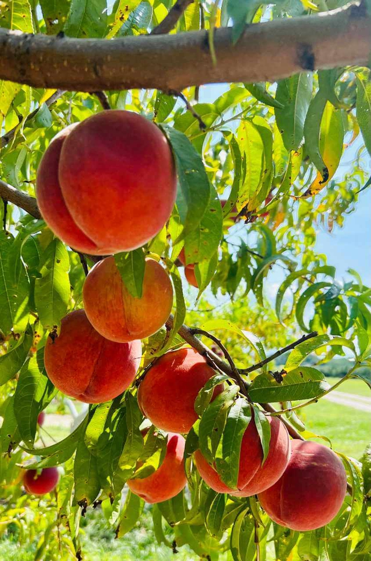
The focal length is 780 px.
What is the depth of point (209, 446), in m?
0.543
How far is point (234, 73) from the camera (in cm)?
41.0
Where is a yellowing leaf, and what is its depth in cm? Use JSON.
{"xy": [328, 146], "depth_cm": 59.3}
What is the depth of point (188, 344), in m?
0.650
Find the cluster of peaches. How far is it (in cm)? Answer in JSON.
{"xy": [106, 336], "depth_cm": 55.6}
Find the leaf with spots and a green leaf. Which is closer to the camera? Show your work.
Leaf with spots: pixel (32, 395), depth ≈ 63.8 cm
Green leaf: pixel (189, 180), depth ≈ 44.7 cm
Comparison: 44.7 < 63.8
Answer: green leaf
